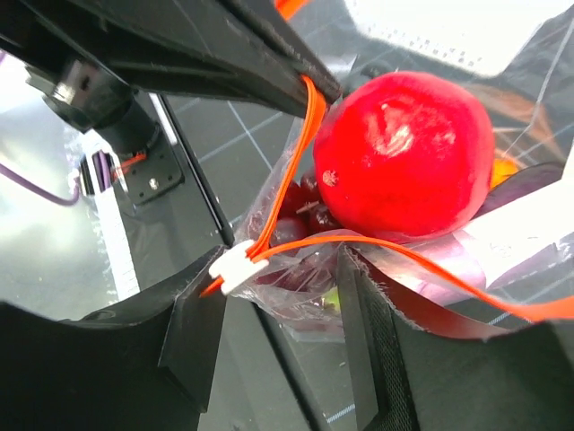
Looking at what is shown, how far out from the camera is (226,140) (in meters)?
0.44

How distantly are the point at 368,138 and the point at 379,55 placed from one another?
36.4cm

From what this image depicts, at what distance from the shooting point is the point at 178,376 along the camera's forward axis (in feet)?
0.27

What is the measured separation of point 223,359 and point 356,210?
0.23 metres

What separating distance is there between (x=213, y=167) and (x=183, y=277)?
0.34 meters

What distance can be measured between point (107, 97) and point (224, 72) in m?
0.30

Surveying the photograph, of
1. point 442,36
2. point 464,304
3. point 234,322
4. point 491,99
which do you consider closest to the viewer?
point 464,304

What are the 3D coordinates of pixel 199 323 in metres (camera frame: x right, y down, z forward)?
(-0.026, 0.031, 0.101)

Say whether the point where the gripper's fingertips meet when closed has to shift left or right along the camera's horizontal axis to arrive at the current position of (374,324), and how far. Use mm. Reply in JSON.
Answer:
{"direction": "right", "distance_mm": 24}

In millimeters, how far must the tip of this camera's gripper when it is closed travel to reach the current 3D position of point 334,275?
24

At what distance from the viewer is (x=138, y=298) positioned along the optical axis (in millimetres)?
87

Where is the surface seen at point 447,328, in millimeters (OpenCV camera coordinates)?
(33, 24, 73)

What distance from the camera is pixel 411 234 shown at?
14.4 cm

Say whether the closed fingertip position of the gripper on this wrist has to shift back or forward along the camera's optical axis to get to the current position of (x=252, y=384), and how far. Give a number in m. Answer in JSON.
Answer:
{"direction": "forward", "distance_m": 0.153}

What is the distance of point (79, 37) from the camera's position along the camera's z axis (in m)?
0.10

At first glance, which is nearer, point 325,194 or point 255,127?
point 325,194

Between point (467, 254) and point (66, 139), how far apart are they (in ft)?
1.85

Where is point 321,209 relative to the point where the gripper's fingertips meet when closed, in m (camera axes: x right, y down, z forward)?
(0.018, -0.021, 0.014)

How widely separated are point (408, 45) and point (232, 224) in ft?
1.01

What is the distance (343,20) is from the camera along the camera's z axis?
0.49 m

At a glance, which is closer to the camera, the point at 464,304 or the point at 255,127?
the point at 464,304

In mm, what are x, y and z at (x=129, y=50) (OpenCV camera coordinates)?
(-53, -55, 116)

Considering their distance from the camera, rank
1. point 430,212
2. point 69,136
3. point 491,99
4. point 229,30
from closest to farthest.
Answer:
point 229,30 → point 430,212 → point 491,99 → point 69,136

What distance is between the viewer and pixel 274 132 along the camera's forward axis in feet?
1.40

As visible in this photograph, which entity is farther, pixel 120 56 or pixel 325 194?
pixel 325 194

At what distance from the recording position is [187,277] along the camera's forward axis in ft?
0.34

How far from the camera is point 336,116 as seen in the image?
0.14 m
